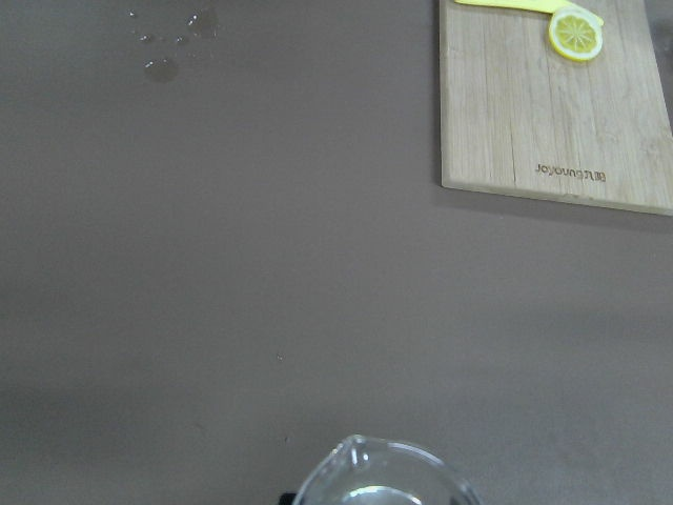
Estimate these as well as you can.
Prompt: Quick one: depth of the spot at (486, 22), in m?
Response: approximately 0.502 m

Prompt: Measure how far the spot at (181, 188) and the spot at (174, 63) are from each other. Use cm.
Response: approximately 13.0 cm

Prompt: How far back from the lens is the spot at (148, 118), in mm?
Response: approximately 428 mm

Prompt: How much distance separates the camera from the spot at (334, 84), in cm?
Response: approximately 46.9 cm

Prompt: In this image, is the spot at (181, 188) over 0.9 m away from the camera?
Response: no

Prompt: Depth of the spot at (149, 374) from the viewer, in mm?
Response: approximately 357 mm

